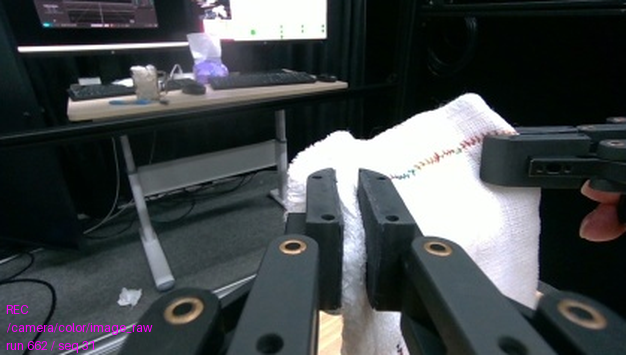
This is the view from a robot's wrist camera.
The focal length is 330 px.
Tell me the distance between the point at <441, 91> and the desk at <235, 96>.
approximately 85 cm
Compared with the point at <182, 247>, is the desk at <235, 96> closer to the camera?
yes
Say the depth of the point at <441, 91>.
approximately 136 cm
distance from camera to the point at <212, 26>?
approximately 136 cm
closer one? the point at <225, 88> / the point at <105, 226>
the point at <225, 88>
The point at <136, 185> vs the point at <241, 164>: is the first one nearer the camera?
yes
